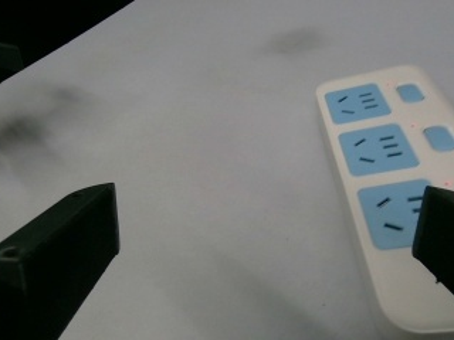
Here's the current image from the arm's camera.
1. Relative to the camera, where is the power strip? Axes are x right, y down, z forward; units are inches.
3.6, -0.6, 6.6
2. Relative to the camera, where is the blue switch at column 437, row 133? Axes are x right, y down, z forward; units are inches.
4.3, -0.8, 6.5
